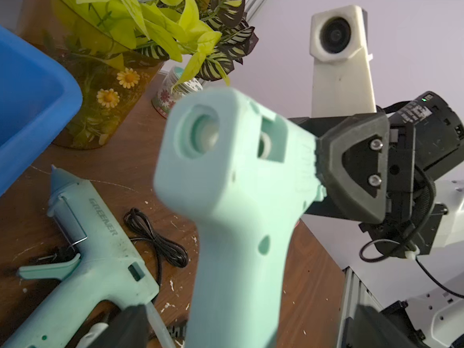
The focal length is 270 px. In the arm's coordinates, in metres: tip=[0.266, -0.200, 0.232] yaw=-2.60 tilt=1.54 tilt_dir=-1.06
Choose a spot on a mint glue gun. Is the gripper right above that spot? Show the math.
Mint glue gun: pixel (105, 273)
Going straight down, the gripper lands at: (245, 310)
Gap right in the picture ≈ -0.028 m
Gap up in the picture ≈ 0.110 m
Picture right, in the arm's axes = (cos(yaw), sin(yaw)) = (cos(-2.60), sin(-2.60)) = (-0.857, -0.516)
Picture up, in the arm's axes = (-sin(yaw), cos(yaw)) = (0.516, -0.857)
Move = gap right × picture right + gap up × picture up = -0.028 × (-0.857, -0.516) + 0.110 × (0.516, -0.857) = (0.081, -0.080) m
Target = tip + move = (0.266, -0.200) + (0.081, -0.080) = (0.347, -0.280) m
Length of the move = √(0.081² + (-0.080)²) = 0.114 m
Lined up (within 0.02 m)? 0.114 ≥ 0.02, so no
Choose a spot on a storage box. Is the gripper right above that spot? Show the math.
Storage box: pixel (4, 94)
Going straight down, the gripper lands at: (245, 310)
Gap right in the picture ≈ -0.186 m
Gap up in the picture ≈ 0.187 m
Picture right, in the arm's axes = (cos(yaw), sin(yaw)) = (cos(-2.60), sin(-2.60)) = (-0.857, -0.516)
Picture up, in the arm's axes = (-sin(yaw), cos(yaw)) = (0.516, -0.857)
Move = gap right × picture right + gap up × picture up = -0.186 × (-0.857, -0.516) + 0.187 × (0.516, -0.857) = (0.256, -0.064) m
Target = tip + move = (0.266, -0.200) + (0.256, -0.064) = (0.522, -0.264) m
Length of the move = √(0.256² + (-0.064)²) = 0.264 m
Lined up (within 0.02 m)? 0.264 ≥ 0.02, so no
